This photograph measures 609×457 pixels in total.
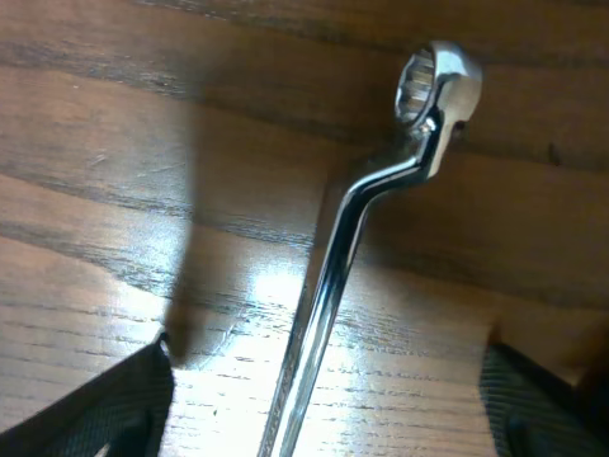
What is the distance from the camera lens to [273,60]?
0.08 meters

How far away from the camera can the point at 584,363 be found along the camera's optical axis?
9.2 cm

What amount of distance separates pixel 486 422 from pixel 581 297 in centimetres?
3.9

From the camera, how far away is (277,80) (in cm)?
7.7

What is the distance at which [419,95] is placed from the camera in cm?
7.2

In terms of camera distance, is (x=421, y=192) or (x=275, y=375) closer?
(x=421, y=192)

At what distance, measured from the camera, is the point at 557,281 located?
0.09 m

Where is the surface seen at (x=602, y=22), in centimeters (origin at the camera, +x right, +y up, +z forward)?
(5.1, 3.6, 6.8)

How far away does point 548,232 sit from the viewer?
0.08 metres

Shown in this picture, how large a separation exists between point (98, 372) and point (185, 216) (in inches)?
2.04

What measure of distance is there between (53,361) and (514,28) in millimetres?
128

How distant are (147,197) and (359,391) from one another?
0.222 ft

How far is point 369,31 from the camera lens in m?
0.07

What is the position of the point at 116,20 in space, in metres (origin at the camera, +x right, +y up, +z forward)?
(-0.035, 0.038, 0.077)

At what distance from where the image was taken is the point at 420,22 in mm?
71

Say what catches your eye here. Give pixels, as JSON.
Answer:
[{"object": "ring spanner", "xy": [347, 241]}]
